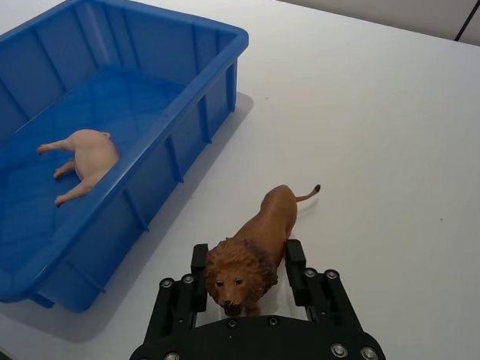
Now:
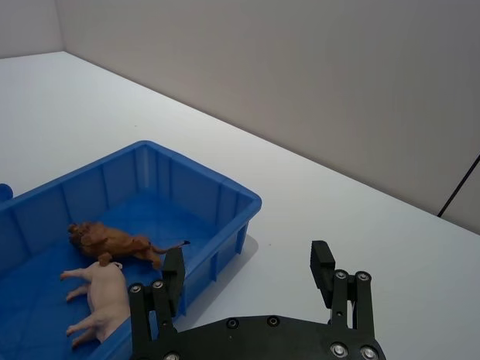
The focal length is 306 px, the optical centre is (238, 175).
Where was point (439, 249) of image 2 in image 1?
[462, 73]
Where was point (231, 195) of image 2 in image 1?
[210, 37]
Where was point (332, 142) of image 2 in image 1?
out of view
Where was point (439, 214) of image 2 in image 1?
[456, 38]
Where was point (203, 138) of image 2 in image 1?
[166, 3]
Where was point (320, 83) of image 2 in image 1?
out of view
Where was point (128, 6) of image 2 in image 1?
out of view
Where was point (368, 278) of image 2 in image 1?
on the gripper
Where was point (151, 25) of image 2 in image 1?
out of view
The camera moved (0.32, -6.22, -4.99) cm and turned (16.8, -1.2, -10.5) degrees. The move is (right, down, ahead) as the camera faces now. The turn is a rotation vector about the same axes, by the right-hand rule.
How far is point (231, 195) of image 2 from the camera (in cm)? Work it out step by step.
In image 1: (210, 37)
Lens distortion: small
With the camera's turn undone = (210, 37) rotated by (-16.8, 1.2, 10.5) degrees = (234, 133)
Parallax in y = 133 − 195 = -62 px
Pixels from centre = 133 − 175 = -42 px
Depth = (focal length × move down − pixels from centre × move ahead) / parallax = (306 × (-6.22) − (-42) × (-4.99)) / (-62) = (-1903.32 − 209.58) / (-62) = -2112.9 / (-62) = 34.1 cm
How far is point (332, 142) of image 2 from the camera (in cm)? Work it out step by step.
In image 1: out of view, so can't triangulate
Depth by eye ≈ 51.0 cm
